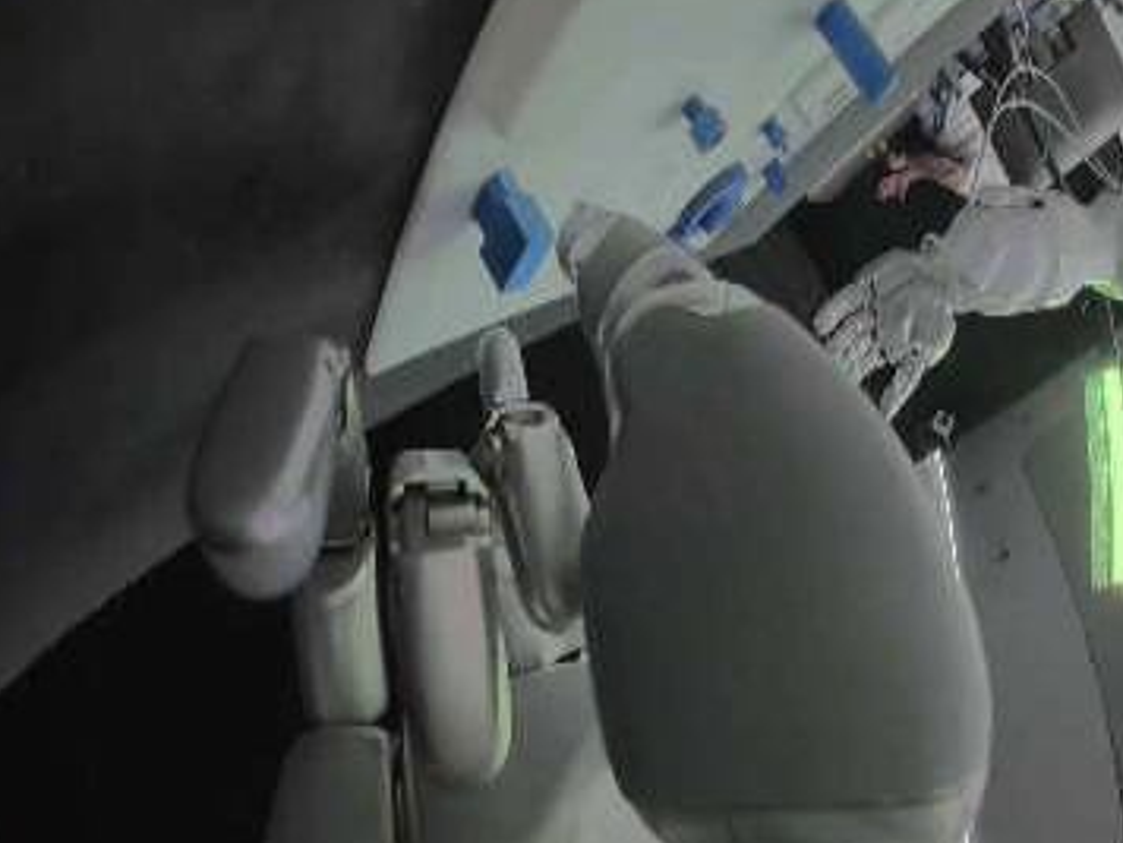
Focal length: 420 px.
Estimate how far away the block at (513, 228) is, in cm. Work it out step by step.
Real size ≈ 2.1 cm
Endpoints: (480, 245), (545, 213)
Apparent size = √((545 - 480)² + (245 - 213)²) = 72 px
Distance from the camera = focal length · real size / apparent size = 420 · 2.1 / 72 = 12.2 cm
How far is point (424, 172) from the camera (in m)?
0.100
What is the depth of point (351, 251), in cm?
10.4
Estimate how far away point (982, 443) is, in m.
2.259
